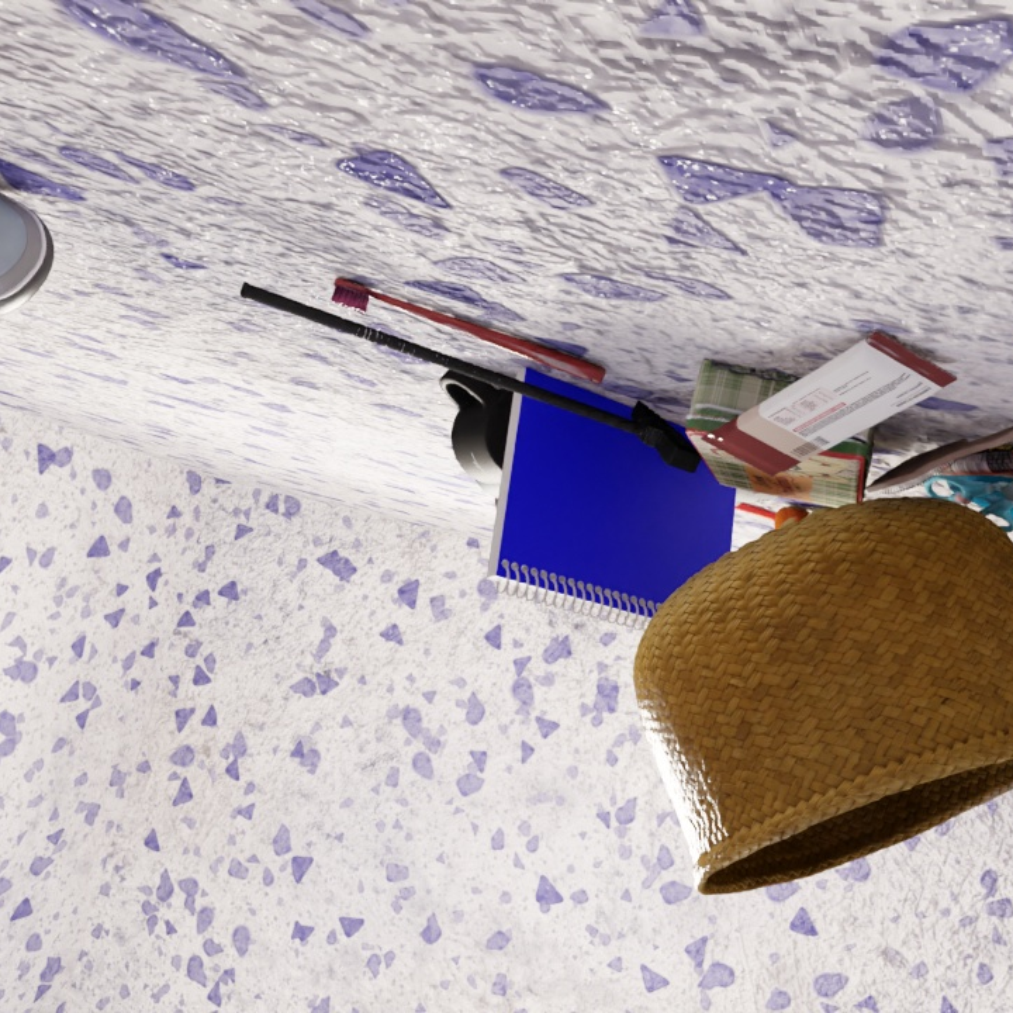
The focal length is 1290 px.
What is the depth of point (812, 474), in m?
0.85
